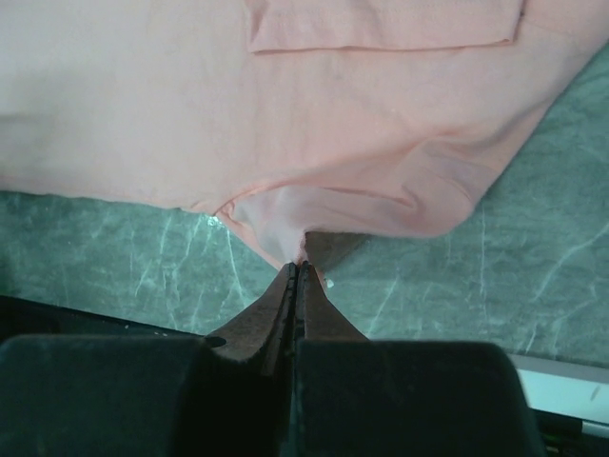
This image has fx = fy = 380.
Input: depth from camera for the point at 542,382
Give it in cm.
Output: About 25.3 cm.
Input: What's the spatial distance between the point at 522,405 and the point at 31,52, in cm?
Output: About 47.1 cm.
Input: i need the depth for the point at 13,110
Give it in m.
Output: About 0.384 m.
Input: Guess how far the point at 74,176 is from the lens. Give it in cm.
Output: About 37.7 cm.
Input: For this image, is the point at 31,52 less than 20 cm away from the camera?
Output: No.
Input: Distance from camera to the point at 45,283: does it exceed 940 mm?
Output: No.
